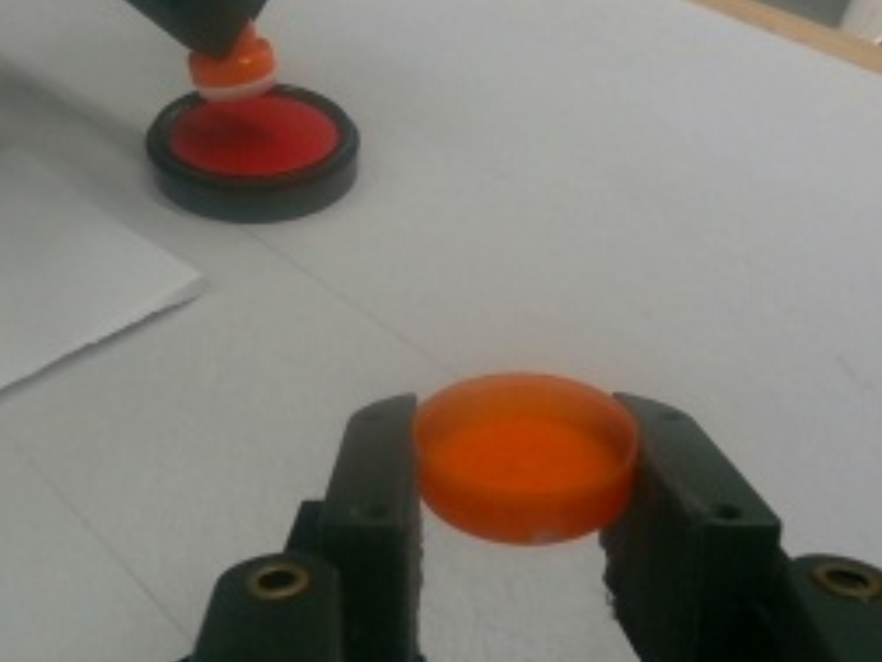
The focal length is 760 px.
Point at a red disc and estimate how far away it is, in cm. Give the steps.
Position in the image: (264, 134)
Edges: (173, 148), (333, 126)
Size in the image = √((333 − 173)² + (148 − 126)²) = 162 px
Physical size ≈ 5.2 cm
Distance from the camera = focal length × physical size ÷ size in the image = 760 × 5.2 ÷ 162 = 24.4 cm
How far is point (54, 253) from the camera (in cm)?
22.0
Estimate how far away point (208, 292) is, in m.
0.215
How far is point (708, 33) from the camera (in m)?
0.369
